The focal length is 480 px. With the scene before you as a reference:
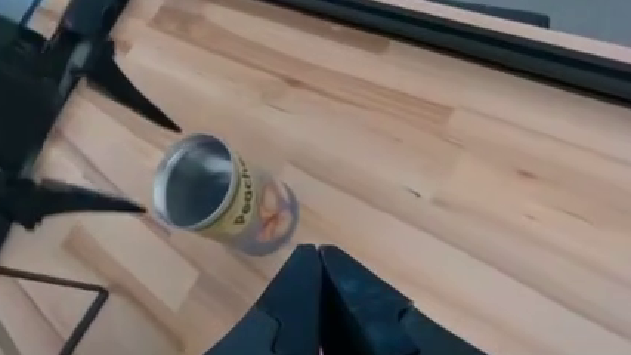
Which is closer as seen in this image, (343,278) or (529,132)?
(343,278)

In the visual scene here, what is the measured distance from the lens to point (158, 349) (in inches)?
15.80

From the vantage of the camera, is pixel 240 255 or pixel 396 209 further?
pixel 240 255

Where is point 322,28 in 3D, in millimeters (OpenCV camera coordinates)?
(6, -137, 445)

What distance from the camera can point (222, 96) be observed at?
0.468 meters

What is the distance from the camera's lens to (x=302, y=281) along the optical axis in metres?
0.084

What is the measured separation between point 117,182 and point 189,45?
167 mm

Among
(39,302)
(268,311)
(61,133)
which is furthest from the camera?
(61,133)

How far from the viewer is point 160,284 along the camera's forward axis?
424 millimetres

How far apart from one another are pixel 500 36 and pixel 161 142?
0.323 meters

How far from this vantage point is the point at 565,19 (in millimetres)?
1235

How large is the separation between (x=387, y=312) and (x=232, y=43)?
453 mm

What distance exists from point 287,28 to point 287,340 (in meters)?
0.433

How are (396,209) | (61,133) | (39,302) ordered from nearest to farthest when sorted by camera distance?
(396,209)
(39,302)
(61,133)

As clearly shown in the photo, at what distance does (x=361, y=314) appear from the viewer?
0.073m

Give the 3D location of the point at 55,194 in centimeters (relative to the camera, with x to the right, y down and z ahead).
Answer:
(-16.9, 1.1, 29.8)

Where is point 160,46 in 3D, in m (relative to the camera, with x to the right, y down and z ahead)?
(-0.177, -0.148, 0.533)

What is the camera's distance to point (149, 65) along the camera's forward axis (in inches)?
20.85

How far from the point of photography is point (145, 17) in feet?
1.846

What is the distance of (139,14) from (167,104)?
152 millimetres

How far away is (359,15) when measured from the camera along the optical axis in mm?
421

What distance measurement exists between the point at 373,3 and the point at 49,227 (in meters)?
0.411

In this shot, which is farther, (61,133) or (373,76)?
(61,133)
